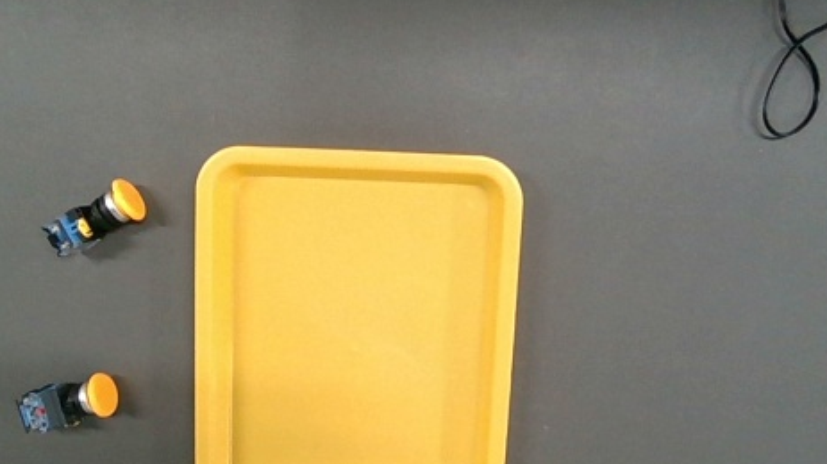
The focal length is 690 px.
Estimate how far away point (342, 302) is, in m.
0.597
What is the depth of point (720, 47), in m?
0.553
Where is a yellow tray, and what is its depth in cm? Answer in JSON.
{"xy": [358, 272], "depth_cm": 59.3}
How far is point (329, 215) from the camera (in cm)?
58.9
